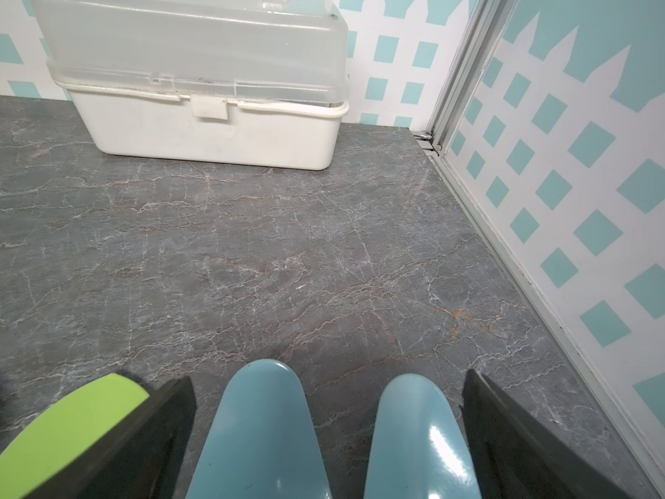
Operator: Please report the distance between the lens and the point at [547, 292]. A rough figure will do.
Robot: Roughly 32 cm
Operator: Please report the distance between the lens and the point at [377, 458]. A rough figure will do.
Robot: Roughly 15 cm
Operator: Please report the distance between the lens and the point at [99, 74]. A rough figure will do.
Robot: Roughly 23 cm
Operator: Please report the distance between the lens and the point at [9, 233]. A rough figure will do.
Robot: Roughly 21 cm
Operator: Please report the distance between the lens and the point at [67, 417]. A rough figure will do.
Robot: Roughly 14 cm
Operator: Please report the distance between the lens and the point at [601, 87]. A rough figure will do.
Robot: Roughly 27 cm
